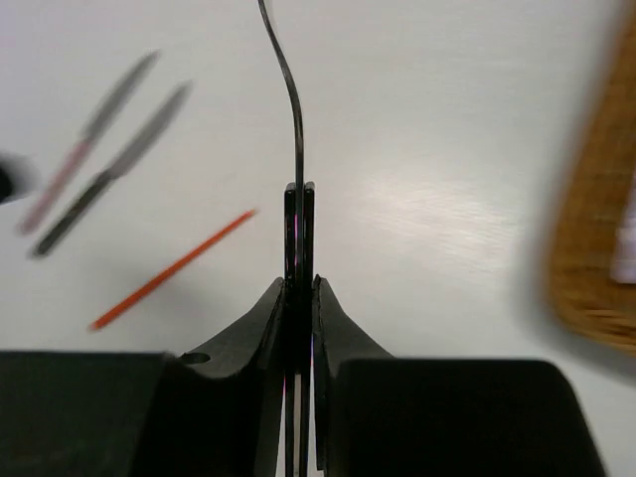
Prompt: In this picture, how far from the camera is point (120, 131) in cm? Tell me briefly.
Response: Point (120, 131) has a depth from the camera of 37.7 centimetres.

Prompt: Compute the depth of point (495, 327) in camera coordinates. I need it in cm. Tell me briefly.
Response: The camera sees point (495, 327) at a depth of 25.2 centimetres.

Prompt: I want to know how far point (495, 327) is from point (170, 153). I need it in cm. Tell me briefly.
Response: The distance from point (495, 327) to point (170, 153) is 30.3 centimetres.

